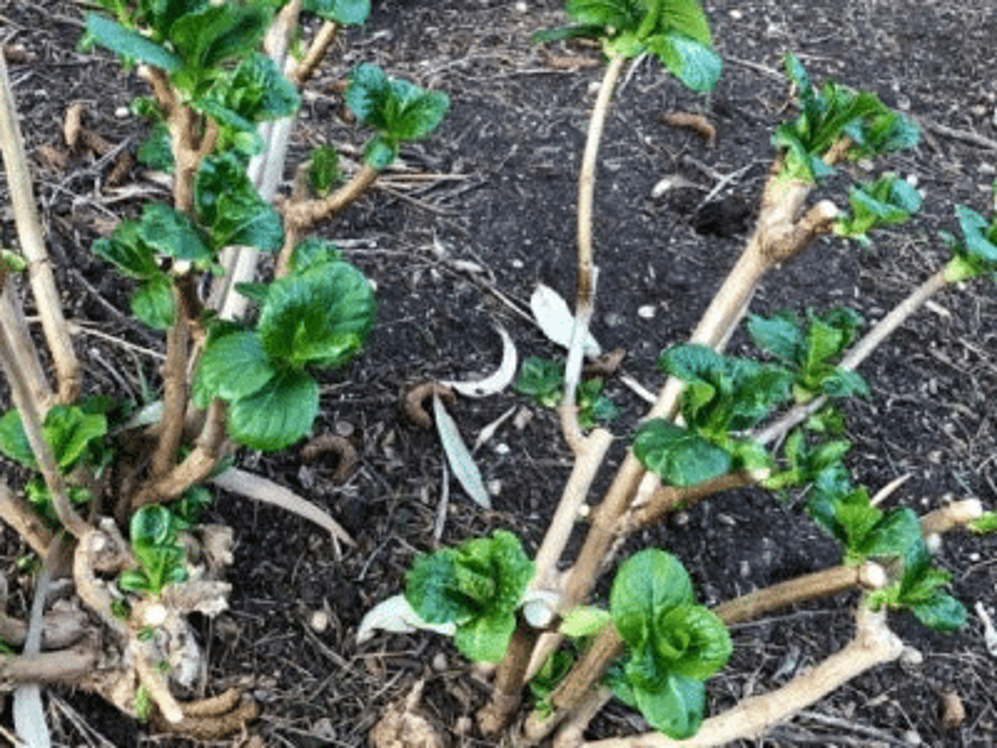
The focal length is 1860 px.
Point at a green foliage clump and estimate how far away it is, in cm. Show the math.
Location: (664, 642)
Edge pixels: (649, 549), (681, 739)
Apparent size = sqrt((681 - 649)**2 + (739 - 549)**2) = 193 px
True size ~ 7.1 cm
Distance from the camera = focal length * true size / apparent size = 1860 * 7.1 / 193 = 68.4 cm
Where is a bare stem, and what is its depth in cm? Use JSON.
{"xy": [26, 405], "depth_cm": 80.2}
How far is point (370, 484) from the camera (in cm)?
98.7
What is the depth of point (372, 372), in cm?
104.2
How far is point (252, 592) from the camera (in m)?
0.942
